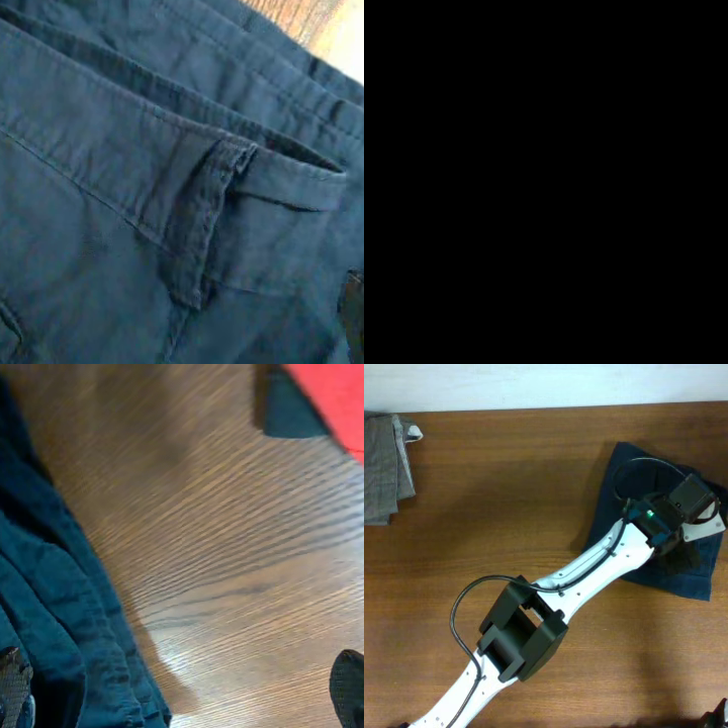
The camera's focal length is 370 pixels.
The gripper's remaining advance to be level with the navy garment @ (32, 153) is 61 millimetres.
The navy garment @ (32, 153) lies to the gripper's left.
For the jaws to point directly at the navy garment @ (32, 153), the camera frame direction is up.
